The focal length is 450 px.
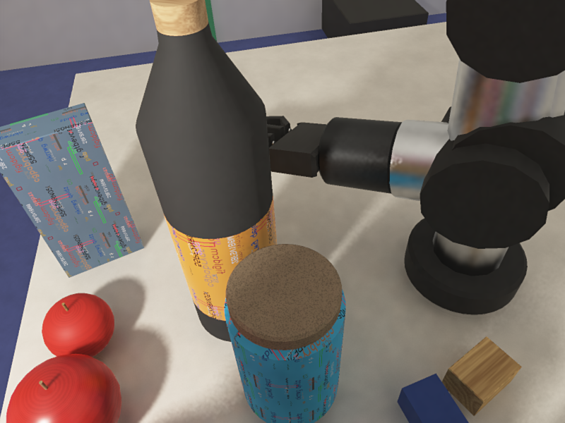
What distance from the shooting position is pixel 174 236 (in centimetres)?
35.2

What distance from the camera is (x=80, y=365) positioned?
35.9cm

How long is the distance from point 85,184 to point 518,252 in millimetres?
438

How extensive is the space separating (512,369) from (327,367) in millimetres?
173

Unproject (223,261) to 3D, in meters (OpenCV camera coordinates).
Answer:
(-0.046, 0.039, 0.352)

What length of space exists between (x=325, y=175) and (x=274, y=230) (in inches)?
2.93

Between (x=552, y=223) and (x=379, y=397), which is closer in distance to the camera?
(x=379, y=397)

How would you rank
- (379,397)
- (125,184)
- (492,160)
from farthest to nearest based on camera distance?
(125,184), (379,397), (492,160)

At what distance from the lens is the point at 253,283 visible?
0.31 metres

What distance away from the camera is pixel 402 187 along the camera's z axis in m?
0.38

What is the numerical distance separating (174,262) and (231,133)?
0.28 meters

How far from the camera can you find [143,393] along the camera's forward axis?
1.354 ft

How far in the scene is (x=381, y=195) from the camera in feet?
1.89

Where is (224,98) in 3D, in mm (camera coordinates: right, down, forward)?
(-35, -68, 274)

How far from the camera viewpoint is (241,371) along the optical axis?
34.1 cm

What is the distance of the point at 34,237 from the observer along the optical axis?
153.6 cm

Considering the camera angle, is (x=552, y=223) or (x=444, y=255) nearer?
(x=444, y=255)

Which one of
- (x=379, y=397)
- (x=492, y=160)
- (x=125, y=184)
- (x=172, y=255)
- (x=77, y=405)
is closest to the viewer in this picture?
(x=492, y=160)

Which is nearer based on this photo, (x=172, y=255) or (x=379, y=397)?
(x=379, y=397)

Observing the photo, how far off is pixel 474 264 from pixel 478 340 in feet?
0.24

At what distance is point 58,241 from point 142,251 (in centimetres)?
9.2

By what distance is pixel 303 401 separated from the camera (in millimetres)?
342

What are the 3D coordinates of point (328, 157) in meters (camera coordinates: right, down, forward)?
(0.040, -0.048, 0.401)
